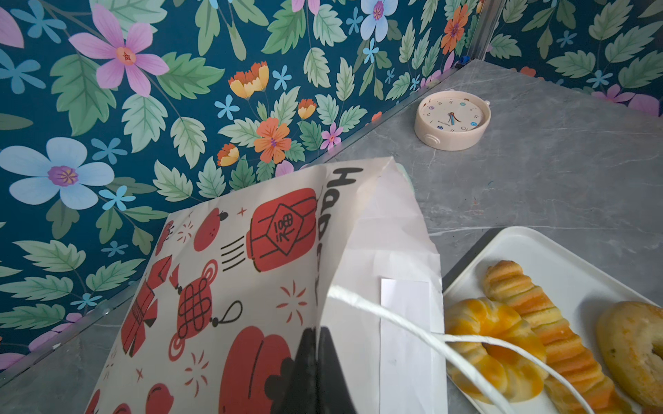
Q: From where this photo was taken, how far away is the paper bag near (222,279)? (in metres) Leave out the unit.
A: 0.152
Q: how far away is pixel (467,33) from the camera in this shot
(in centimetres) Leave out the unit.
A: 56.6
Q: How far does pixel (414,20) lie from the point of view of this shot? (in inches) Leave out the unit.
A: 17.5
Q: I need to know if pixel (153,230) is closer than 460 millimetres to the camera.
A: yep
